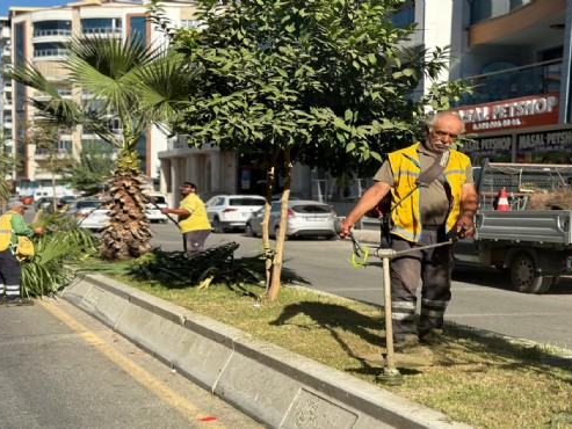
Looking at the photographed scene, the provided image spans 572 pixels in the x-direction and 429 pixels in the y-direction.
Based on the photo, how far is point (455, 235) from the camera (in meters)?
5.56

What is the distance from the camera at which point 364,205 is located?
211 inches

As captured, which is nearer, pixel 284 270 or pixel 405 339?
pixel 405 339

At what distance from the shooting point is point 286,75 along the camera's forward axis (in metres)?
7.53

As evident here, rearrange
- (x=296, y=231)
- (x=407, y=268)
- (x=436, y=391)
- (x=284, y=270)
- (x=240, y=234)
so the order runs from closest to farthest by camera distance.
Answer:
1. (x=436, y=391)
2. (x=407, y=268)
3. (x=284, y=270)
4. (x=296, y=231)
5. (x=240, y=234)

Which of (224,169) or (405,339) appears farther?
(224,169)

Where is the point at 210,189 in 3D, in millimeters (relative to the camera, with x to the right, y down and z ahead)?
(-5436, -1799, 53736)

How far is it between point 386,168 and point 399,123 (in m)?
2.36

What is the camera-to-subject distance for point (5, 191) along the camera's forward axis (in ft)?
87.6

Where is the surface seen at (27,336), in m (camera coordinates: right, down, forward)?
(-2.82, 1.34, 8.15)

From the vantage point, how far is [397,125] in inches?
304

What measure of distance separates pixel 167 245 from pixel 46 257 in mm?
10784

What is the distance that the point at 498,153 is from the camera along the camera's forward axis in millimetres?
24254

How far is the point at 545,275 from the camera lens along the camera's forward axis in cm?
1140

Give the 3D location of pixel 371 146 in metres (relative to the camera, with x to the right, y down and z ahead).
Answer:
(0.94, -0.74, 8.14)

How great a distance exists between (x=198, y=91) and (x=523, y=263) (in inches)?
251

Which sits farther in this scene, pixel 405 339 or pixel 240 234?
pixel 240 234

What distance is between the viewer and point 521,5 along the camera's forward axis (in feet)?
78.6

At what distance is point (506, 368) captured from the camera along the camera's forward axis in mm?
5346

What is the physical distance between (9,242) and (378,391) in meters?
7.39

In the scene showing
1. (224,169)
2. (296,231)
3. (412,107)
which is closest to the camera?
(412,107)

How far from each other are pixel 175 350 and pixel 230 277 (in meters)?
3.20

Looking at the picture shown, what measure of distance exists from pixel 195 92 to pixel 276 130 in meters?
1.57
